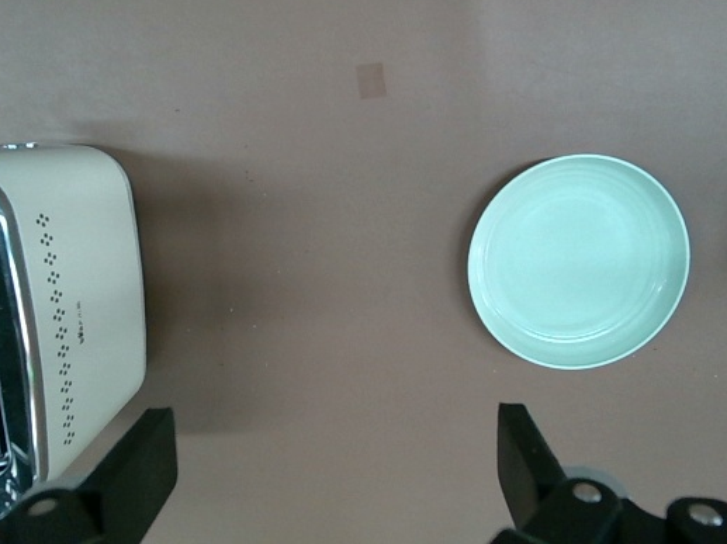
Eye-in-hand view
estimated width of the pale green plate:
20 centimeters
